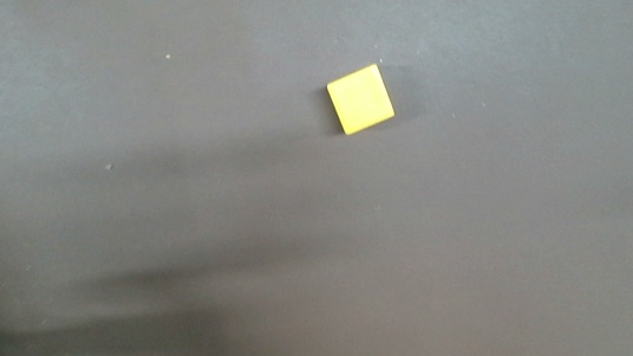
To grasp the small yellow block, what opening width is needed? No need to be exact. Answer in a sentence.
From the image, the width of the small yellow block is estimated at 2 in.

